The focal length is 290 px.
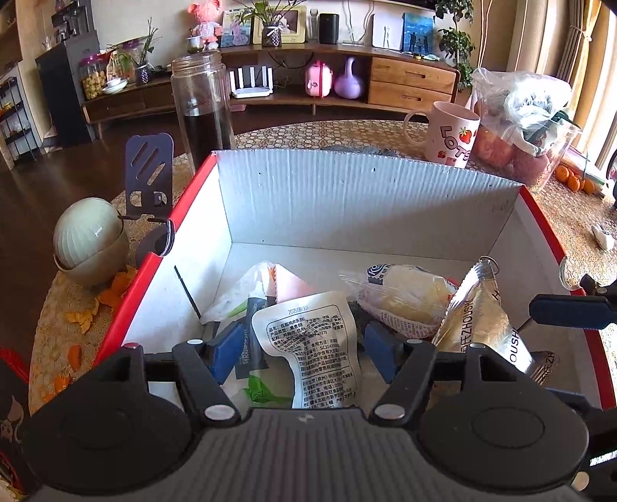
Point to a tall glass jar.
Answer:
(202,112)

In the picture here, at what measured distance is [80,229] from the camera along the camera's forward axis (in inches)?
8.10

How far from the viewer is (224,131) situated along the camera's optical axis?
32.1 centimetres

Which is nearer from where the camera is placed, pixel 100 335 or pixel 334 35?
pixel 100 335

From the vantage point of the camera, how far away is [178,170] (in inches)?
15.29

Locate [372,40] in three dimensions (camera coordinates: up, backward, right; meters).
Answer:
(1.319, -1.437, 0.405)

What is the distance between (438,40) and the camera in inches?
52.76

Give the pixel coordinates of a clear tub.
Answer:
(525, 127)

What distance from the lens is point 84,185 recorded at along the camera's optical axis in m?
1.280

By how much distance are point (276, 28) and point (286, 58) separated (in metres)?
0.254

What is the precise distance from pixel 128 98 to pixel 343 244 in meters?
1.970

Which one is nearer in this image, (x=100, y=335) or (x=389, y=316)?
(x=389, y=316)

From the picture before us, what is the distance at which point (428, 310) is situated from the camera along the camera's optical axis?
0.547 ft

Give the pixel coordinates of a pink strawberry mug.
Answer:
(452, 135)

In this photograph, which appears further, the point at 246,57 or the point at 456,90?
the point at 246,57

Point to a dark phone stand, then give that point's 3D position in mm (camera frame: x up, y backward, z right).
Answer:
(150,174), at (70, -229, -143)

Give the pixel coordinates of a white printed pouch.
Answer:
(320, 348)

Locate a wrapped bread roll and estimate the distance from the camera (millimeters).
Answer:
(401, 298), 177 millimeters

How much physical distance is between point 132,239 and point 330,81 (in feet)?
5.021

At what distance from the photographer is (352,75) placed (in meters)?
1.396

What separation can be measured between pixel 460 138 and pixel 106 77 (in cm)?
219.7

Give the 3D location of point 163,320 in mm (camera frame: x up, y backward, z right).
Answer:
(-41, -155, -87)

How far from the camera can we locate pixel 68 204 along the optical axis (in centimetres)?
117.8
